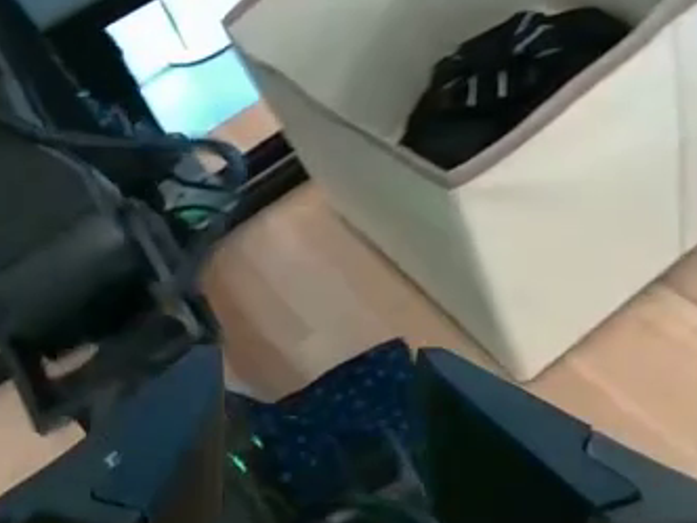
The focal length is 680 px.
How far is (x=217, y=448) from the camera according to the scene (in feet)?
0.30

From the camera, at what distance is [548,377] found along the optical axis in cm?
47.7

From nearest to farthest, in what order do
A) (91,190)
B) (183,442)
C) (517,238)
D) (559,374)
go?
(183,442) < (91,190) < (517,238) < (559,374)

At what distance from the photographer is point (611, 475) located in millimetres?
70

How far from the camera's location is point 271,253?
642 mm

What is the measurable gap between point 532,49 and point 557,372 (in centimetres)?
22.8

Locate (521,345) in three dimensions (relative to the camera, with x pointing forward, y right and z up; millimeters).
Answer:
(442, 107, -53)

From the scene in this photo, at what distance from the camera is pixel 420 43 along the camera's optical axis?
0.62 metres

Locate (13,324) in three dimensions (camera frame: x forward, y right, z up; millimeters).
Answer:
(259, -135, -25)

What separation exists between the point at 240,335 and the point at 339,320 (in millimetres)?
88

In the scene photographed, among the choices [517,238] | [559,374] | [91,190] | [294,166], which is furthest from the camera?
[294,166]

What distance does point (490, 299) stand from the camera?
0.41 meters

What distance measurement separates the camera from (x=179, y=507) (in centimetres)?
6.7

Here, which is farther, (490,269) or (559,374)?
(559,374)

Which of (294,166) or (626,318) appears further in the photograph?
(294,166)

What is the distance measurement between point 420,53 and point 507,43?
0.417 ft

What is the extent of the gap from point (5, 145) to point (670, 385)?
1.339ft

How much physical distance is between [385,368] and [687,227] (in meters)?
0.22

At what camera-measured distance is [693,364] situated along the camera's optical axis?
1.496 ft

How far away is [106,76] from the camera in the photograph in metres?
0.94

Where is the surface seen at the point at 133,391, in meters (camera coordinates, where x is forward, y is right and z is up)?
(0.260, -0.085, -0.051)

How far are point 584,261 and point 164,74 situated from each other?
2851 mm
